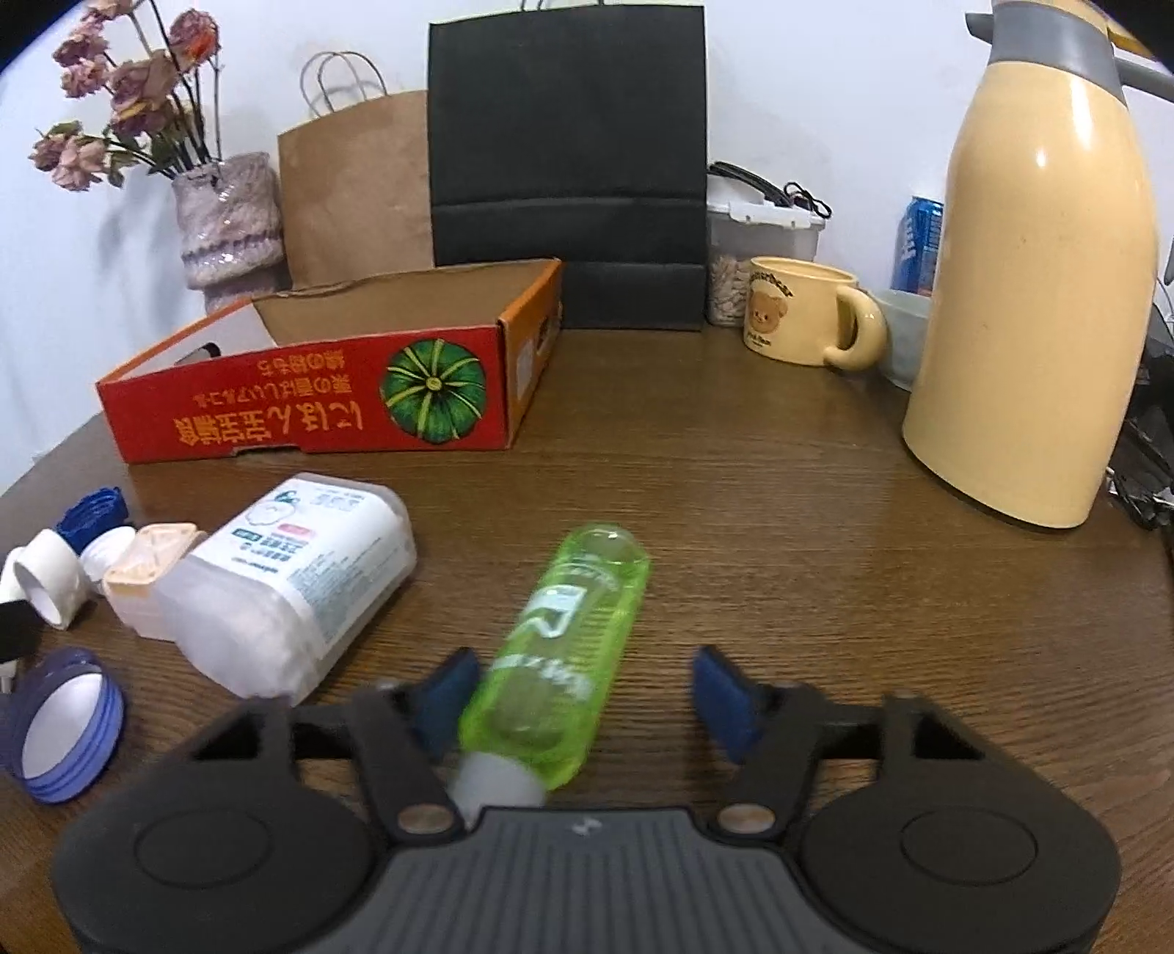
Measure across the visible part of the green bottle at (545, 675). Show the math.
Real size: about 2.8 cm
Edge pixels: (501, 650), (602, 708)
Size in the image = sqrt((602 - 501)^2 + (708 - 650)^2) = 116 px
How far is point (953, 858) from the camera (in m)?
0.041
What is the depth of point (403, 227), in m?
0.476
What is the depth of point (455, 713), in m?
0.110
